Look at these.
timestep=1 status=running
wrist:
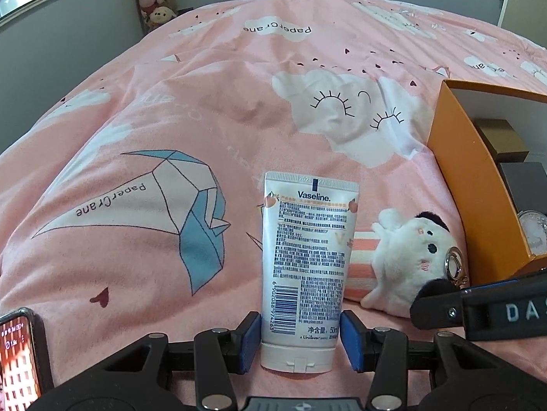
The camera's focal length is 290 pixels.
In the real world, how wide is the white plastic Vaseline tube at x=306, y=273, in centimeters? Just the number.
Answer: 4.2
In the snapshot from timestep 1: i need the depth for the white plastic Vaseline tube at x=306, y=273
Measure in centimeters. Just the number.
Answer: 14.1
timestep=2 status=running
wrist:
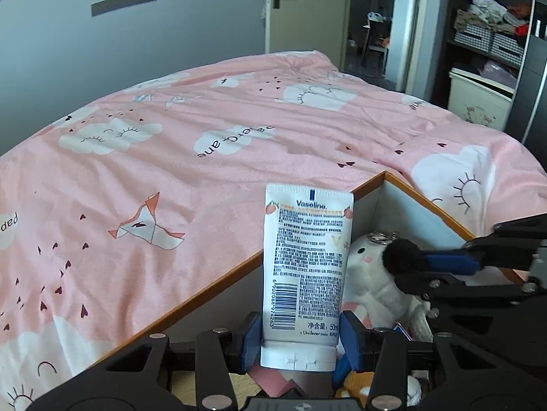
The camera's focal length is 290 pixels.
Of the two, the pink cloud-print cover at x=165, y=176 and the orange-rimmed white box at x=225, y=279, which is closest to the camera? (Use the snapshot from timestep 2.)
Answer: orange-rimmed white box
